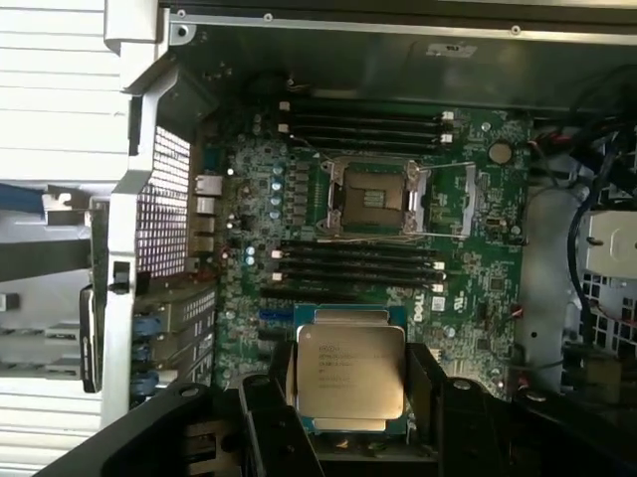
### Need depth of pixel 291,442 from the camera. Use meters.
~0.077 m.

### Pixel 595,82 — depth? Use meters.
~0.284 m.

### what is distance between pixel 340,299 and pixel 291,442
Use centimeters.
~29.8 cm.

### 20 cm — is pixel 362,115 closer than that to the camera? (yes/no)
No.

